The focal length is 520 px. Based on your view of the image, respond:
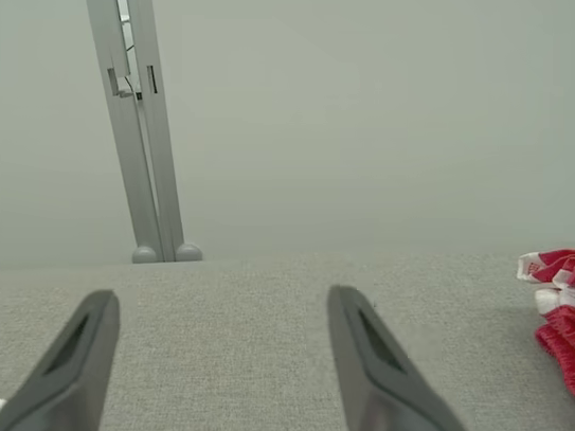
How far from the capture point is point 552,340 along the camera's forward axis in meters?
0.335

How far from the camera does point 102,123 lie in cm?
69.5

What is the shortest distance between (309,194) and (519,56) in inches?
11.70

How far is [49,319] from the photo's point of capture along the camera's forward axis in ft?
1.255

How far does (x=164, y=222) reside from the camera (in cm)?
76.5

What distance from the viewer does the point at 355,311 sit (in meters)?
0.101

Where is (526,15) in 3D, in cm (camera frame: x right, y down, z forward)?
(27.1, -22.8, 66.9)

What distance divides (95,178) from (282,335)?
0.474m

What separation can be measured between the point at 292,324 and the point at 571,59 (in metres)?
0.526

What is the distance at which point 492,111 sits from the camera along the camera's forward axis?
2.345 ft

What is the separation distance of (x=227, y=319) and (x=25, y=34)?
1.626 ft

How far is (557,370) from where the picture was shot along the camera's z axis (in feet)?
1.099

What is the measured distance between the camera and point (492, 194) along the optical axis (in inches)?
29.99

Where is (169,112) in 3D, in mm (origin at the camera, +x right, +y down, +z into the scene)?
(-157, -136, 696)

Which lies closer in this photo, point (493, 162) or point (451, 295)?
point (451, 295)

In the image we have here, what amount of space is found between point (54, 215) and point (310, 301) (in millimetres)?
505

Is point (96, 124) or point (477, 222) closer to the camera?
point (96, 124)

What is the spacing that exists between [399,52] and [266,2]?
0.562 feet

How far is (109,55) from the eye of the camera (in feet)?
2.168

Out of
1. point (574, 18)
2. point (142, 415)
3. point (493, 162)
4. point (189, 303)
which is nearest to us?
point (142, 415)

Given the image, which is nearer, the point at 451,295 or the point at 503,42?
the point at 451,295

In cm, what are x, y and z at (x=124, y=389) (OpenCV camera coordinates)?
(-10.1, 10.9, 30.9)

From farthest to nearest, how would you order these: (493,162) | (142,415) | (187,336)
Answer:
1. (493,162)
2. (187,336)
3. (142,415)
